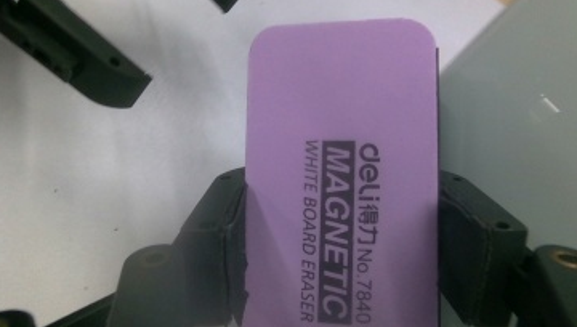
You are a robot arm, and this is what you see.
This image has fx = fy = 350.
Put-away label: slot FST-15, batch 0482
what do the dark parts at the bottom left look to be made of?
Black plastic, by the look of it.
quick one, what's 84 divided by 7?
84 divided by 7 is 12.
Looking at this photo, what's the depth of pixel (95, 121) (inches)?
7.1
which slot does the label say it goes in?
The label says slot FST-15.
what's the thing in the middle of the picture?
It's a purple magnetic whiteboard eraser with deli branding.
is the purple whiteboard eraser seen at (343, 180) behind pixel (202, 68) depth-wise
no
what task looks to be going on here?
A whiteboard eraser is being held, probably to pick it up or move it.
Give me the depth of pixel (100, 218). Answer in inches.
5.9
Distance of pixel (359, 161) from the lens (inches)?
3.2
